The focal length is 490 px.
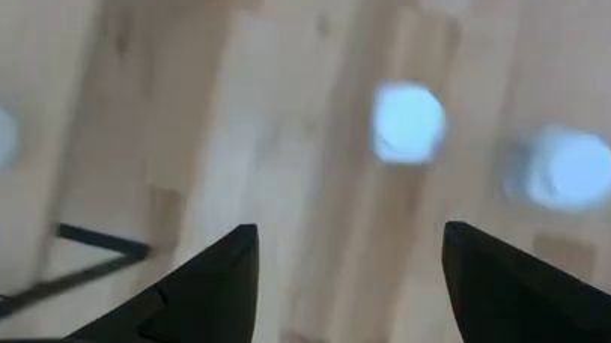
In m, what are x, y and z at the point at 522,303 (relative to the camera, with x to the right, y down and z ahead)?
(0.033, 0.020, 0.073)

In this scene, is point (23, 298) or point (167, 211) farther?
point (167, 211)

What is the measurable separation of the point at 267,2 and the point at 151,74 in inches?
4.19

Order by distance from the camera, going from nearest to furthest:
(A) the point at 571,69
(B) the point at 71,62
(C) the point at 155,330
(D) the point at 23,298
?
1. (C) the point at 155,330
2. (D) the point at 23,298
3. (A) the point at 571,69
4. (B) the point at 71,62

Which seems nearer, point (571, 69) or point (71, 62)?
point (571, 69)

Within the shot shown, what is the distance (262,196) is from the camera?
0.374 meters

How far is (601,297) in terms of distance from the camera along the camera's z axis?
70 mm

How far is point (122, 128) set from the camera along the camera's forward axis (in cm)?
38.1

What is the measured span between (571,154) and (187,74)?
0.272 metres

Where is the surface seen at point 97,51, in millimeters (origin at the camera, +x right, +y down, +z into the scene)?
(-165, -95, 383)

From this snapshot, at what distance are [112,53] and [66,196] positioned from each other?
0.389 ft

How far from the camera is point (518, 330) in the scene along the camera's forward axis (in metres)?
0.075

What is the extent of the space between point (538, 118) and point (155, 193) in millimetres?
296

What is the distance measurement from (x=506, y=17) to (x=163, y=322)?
1.211ft

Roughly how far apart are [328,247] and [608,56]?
0.252 meters

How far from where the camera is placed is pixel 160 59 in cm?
37.9

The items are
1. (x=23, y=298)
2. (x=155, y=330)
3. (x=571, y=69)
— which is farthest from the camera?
(x=571, y=69)

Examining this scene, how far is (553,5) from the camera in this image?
360 mm

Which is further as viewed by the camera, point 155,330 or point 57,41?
point 57,41

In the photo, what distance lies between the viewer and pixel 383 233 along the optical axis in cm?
36.8

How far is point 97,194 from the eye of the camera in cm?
38.3

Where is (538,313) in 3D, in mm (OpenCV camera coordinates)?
(33, 20, 69)

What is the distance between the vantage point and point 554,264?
0.360 meters
